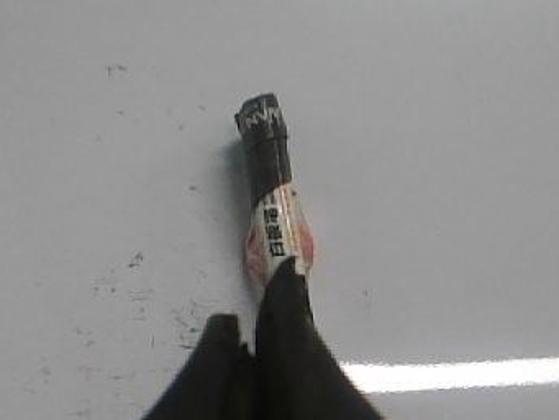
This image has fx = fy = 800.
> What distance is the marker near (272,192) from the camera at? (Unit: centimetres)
32.2
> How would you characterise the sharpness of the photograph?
The image is somewhat soft and grainy, with the dark shapes at the bottom edge out of focus.
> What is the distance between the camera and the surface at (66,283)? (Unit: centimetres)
35.0
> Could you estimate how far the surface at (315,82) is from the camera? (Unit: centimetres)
37.8
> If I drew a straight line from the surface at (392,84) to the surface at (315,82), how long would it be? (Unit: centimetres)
3.6
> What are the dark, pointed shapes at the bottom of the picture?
The gripper's fingers
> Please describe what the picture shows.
A dark-capped marker with a pale label bearing printed characters lies on a smudged, light grey surface, with dark gripper fingers reaching in from the bottom edge.
